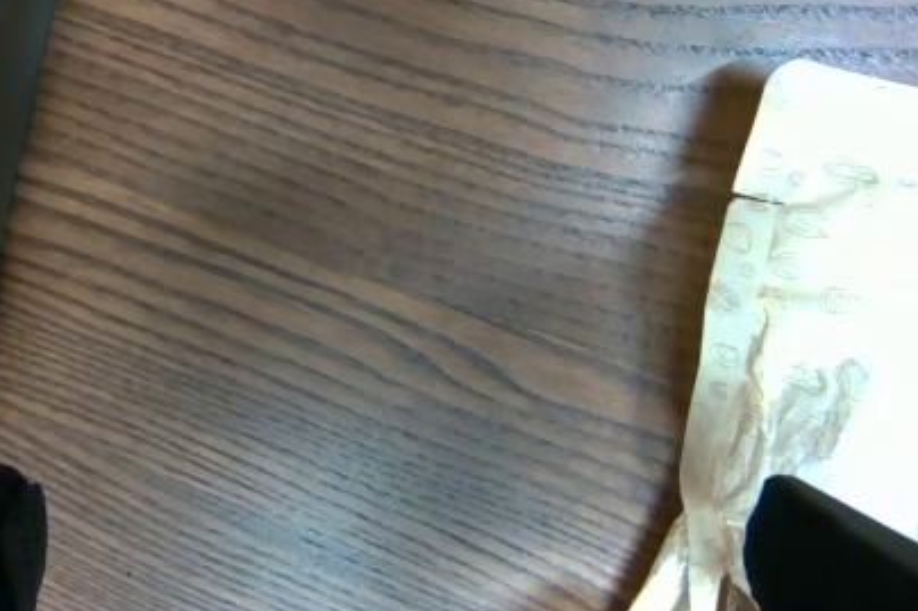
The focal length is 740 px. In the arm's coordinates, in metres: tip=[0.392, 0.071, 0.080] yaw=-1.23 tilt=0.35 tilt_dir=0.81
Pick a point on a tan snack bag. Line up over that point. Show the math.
Tan snack bag: at (905, 373)
Spot straight below the gripper: (439, 339)
Gap right in the image ≈ 0.082 m
Gap up in the image ≈ 0.009 m (as if seen from straight overhead; perspective puts the point's pixel below the landing spot)
Image right, in the arm's axes = (cos(yaw), sin(yaw)) = (cos(-1.23), sin(-1.23)) = (0.334, -0.942)
Image up, in the arm's axes = (-sin(yaw), cos(yaw)) = (0.942, 0.334)
Move = gap right · image right + gap up · image up = 0.082 · (0.334, -0.942) + 0.009 · (0.942, 0.334) = (0.036, -0.074) m
Target = tip + move = (0.392, 0.071) + (0.036, -0.074) = (0.428, -0.003) m
Distance to move = √(0.036² + (-0.074)²) = 0.082 m
Lined up to begin with (within 0.02 m)? 0.082 ≥ 0.02, so no
